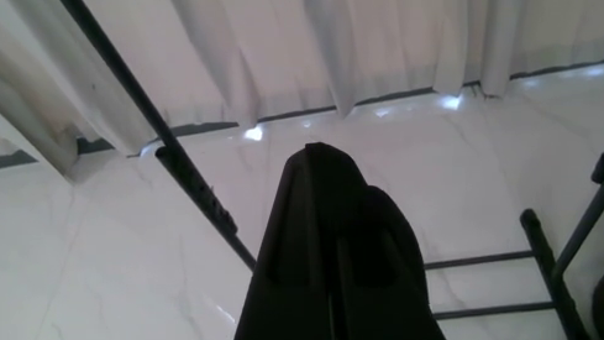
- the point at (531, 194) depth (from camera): 123cm
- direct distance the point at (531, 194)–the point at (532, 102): 39cm
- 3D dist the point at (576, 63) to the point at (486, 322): 99cm
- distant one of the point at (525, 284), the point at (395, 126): the point at (395, 126)
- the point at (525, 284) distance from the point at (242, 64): 114cm
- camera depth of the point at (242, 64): 148cm
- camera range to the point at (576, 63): 144cm
